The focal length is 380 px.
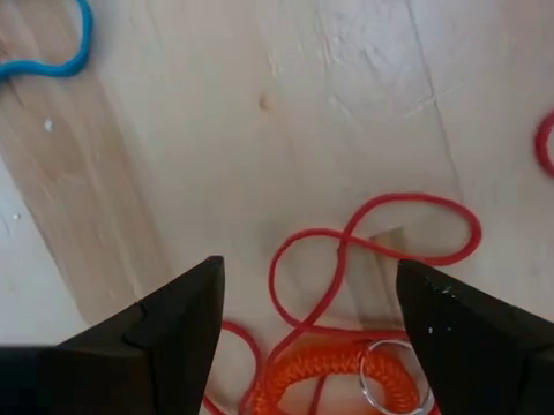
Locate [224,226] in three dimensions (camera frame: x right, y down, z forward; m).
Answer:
(-0.017, 0.006, 0.122)

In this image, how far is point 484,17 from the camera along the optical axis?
10.8 centimetres

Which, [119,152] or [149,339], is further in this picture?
[119,152]

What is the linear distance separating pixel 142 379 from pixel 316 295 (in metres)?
0.077

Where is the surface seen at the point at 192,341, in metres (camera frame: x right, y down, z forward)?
(-0.017, 0.028, 0.077)

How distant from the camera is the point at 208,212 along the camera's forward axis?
12.1 centimetres

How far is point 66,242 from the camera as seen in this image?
0.124 meters

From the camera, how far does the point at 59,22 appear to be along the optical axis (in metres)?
0.110

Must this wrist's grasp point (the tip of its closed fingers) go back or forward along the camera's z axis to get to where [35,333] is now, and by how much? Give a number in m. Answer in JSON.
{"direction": "forward", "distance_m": 0.021}

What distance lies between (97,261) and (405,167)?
0.343 ft

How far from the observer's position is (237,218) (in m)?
0.121

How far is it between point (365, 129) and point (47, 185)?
0.335 feet

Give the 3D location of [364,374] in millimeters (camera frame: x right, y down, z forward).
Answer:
(29, 56, 126)

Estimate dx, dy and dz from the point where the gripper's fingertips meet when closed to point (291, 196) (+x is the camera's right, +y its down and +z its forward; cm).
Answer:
(-0.6, -2.2, 1.0)

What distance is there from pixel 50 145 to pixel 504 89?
14.1 centimetres

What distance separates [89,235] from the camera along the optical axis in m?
0.123

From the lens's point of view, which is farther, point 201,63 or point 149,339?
point 201,63

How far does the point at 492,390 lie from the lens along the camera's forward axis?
0.066 metres

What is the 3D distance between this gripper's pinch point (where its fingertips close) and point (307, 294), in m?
0.019

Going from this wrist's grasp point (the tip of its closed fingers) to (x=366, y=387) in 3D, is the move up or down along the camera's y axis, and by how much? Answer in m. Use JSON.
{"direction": "down", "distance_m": 0.043}

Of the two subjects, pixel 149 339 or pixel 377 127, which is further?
pixel 377 127

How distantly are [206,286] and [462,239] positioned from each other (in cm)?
8.5

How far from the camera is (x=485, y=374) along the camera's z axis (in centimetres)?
6.8

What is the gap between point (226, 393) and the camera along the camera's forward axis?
133mm
